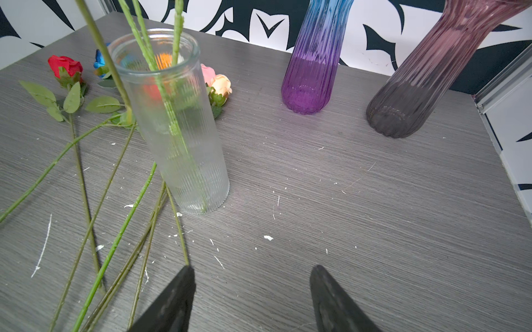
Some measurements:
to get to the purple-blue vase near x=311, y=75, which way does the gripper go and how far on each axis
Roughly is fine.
Right by 11 cm, up by 8 cm and forward by 32 cm.
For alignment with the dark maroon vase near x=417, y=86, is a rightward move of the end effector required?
Yes.
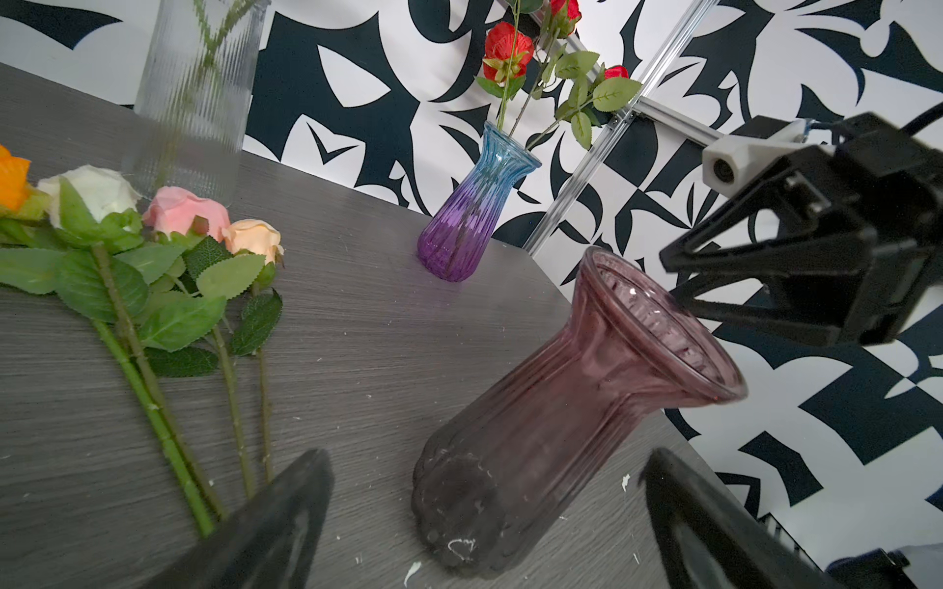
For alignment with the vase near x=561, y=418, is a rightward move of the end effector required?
Yes.
